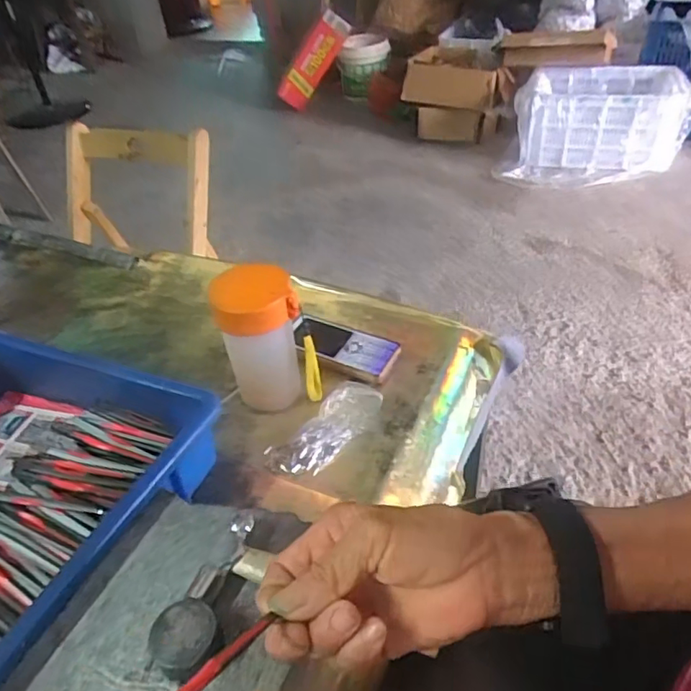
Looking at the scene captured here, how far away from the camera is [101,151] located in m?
1.17

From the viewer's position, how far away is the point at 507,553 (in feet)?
0.84

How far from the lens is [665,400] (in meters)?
1.20

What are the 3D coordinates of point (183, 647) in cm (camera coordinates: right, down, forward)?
(-8.9, 16.5, 30.9)

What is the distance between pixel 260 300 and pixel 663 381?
1.11 metres

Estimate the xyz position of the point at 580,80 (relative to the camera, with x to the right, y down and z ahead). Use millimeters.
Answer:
(894, -1009, 2143)

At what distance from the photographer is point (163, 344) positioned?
630 mm

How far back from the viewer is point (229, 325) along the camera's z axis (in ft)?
1.50

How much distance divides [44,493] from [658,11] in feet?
8.35

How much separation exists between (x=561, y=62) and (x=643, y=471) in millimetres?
1638

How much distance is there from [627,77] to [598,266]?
98.1cm

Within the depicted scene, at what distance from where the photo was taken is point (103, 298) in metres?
0.71

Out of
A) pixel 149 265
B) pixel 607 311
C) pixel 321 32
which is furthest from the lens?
pixel 321 32

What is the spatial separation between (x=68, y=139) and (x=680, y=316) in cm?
148.0

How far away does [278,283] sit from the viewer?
18.39 inches

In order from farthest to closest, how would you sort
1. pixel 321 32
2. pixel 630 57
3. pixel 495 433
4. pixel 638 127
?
pixel 321 32, pixel 630 57, pixel 638 127, pixel 495 433

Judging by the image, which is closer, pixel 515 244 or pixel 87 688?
pixel 87 688

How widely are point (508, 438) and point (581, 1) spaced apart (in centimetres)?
187.6

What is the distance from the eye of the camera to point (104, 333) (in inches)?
25.75

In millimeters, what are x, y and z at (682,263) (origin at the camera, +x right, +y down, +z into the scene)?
(944, -229, 1576)

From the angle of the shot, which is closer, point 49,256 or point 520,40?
point 49,256

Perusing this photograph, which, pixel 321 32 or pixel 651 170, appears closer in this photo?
pixel 651 170

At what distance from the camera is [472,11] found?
8.060 feet
